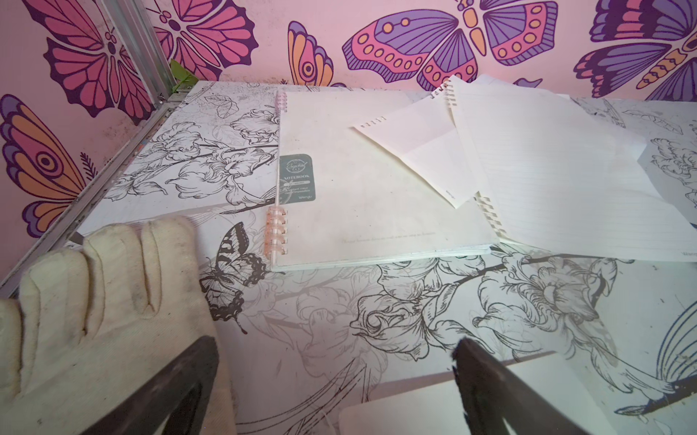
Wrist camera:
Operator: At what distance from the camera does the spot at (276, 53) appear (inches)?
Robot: The camera is 14.9 inches from the spot at (276, 53).
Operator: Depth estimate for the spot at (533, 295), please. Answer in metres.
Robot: Roughly 0.184 metres from the viewpoint.
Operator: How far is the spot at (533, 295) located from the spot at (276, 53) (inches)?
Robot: That's roughly 16.7 inches.
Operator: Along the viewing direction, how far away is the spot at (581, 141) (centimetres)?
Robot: 30.4 centimetres.
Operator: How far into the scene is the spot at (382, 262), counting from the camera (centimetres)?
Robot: Somewhere near 19.6 centimetres.
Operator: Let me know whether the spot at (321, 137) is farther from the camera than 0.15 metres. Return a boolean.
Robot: true
